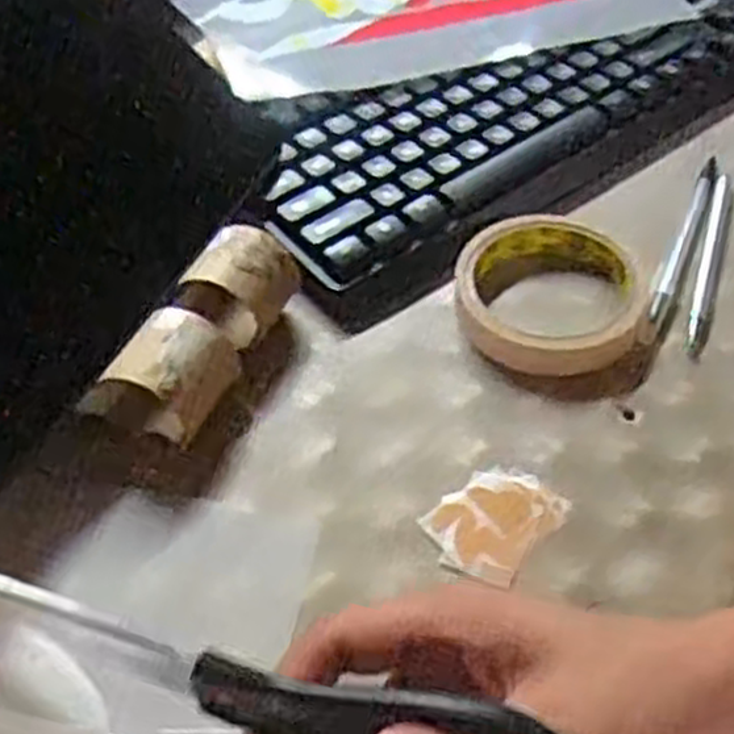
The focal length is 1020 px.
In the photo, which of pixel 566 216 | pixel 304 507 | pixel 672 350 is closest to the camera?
pixel 304 507

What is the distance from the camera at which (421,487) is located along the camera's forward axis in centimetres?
42.7

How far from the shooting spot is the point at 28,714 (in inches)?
13.98

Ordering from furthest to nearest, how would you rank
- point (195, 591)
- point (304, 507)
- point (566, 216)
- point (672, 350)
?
point (566, 216)
point (672, 350)
point (304, 507)
point (195, 591)

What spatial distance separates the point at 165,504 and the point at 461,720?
198 millimetres

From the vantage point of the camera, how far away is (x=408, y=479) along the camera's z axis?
432 millimetres

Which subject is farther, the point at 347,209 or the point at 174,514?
the point at 347,209

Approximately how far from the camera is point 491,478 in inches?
16.77

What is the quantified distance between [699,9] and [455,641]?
0.497 meters

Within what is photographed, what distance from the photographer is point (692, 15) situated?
0.627m

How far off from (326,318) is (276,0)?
8.68 inches

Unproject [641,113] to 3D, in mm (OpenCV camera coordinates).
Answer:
(158, -146, 575)

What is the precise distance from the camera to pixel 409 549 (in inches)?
15.96

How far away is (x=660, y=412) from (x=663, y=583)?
91 millimetres

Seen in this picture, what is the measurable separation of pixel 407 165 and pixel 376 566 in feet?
0.746

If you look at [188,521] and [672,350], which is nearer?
[188,521]

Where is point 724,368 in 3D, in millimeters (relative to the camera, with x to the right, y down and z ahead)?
(168, 1, 467)

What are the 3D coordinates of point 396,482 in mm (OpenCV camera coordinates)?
(13, 49, 431)

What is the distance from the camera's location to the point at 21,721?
1.160 ft

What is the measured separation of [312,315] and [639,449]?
0.548 ft

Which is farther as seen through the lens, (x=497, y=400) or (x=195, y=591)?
(x=497, y=400)

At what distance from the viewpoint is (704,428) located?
444mm

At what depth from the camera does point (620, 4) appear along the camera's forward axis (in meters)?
0.621
